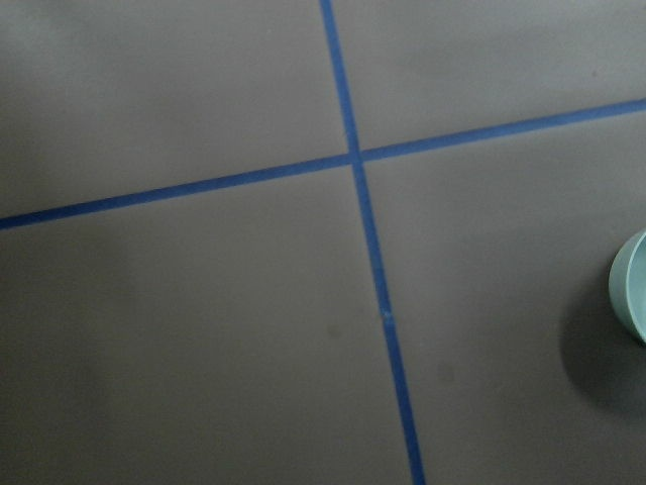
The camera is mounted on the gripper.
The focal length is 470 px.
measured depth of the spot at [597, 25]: 0.381 meters
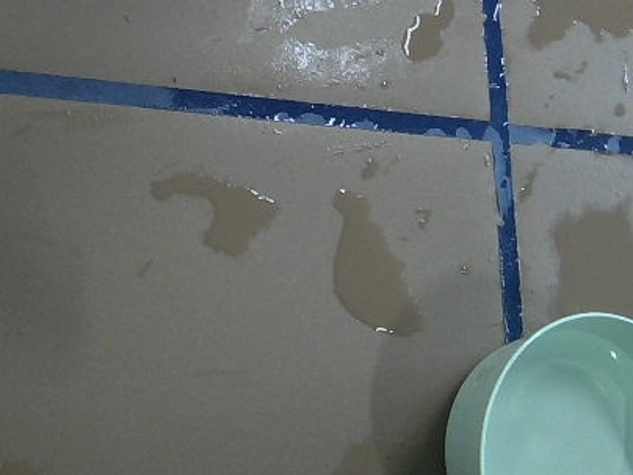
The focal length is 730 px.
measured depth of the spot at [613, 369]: 0.333 meters
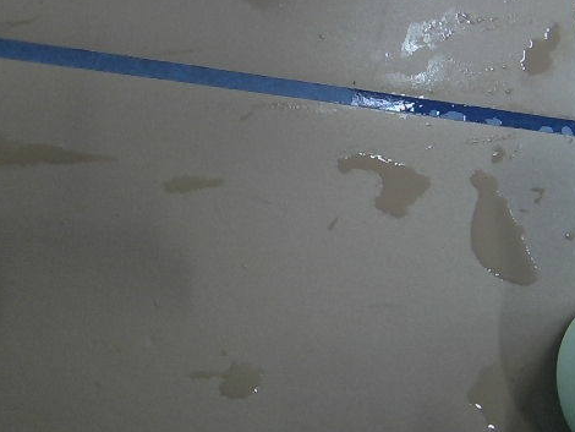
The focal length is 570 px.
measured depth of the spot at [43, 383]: 0.253 meters
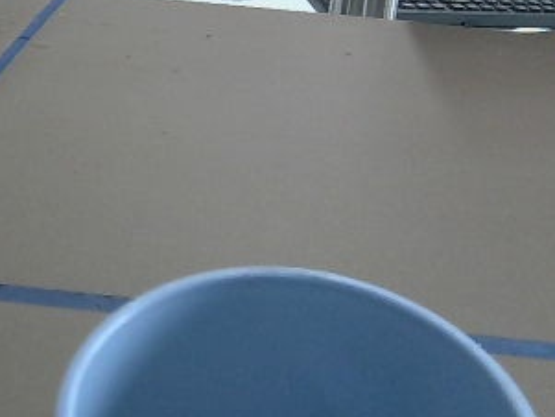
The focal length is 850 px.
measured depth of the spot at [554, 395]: 0.313 meters
